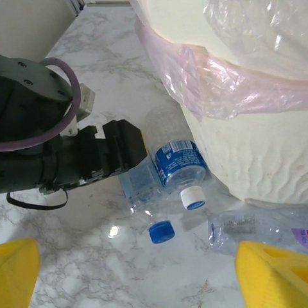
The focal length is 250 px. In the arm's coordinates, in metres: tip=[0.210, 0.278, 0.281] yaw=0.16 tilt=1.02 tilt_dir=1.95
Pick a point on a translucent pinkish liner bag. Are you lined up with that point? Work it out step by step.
Translucent pinkish liner bag: at (232, 89)
Where the gripper would land if lowered vertically: (209, 295)
Gap right in the picture ~ 0.048 m
Gap up in the picture ~ 0.083 m
Picture right, in the arm's axes = (cos(yaw), sin(yaw)) = (cos(0.16), sin(0.16)) = (0.987, 0.159)
Picture up, in the arm's axes = (-sin(yaw), cos(yaw)) = (-0.159, 0.987)
Move = gap right * picture right + gap up * picture up = 0.048 * (0.987, 0.159) + 0.083 * (-0.159, 0.987) = (0.034, 0.090) m
New position = tip + move = (0.210, 0.278) + (0.034, 0.090) = (0.244, 0.368) m
Length of the move = sqrt(0.034**2 + 0.090**2) = 0.096 m
Lined up (within 0.02 m)? 0.096 >= 0.02, so no
